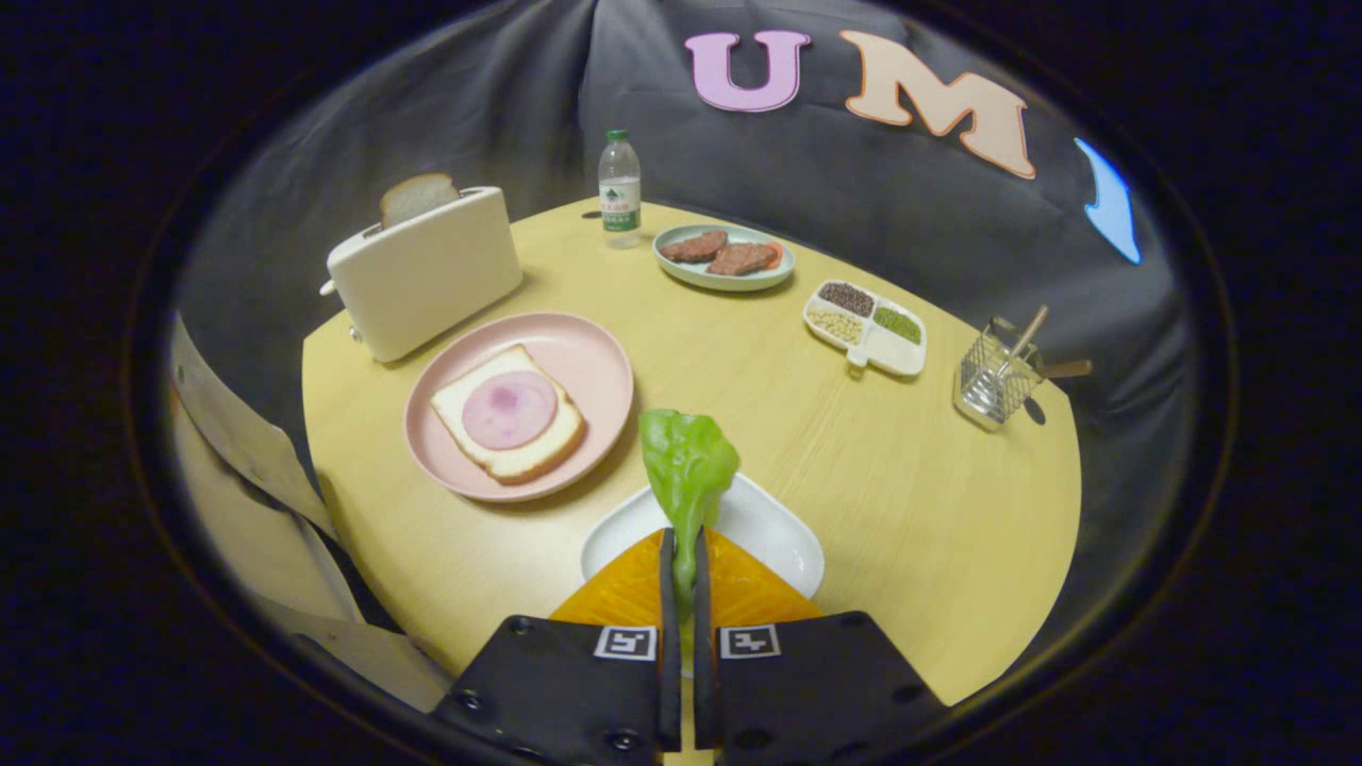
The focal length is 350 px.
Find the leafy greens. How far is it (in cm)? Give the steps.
Pixel: (688, 468)
Edges: (658, 504), (731, 483)
Size in pixels = √((731 - 658)² + (504 - 483)²) = 76 px
Real size ≈ 3.3 cm
Distance from the camera = focal length × real size / size in pixels = 350 × 3.3 / 76 = 15.2 cm
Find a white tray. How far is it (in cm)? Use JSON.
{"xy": [777, 532], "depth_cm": 22.4}
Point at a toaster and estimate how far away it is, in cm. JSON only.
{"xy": [426, 271], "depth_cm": 27.3}
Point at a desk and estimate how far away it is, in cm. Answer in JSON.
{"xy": [904, 489], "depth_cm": 25.3}
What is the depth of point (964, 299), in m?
0.48
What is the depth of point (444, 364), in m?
0.28
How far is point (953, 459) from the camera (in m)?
0.27
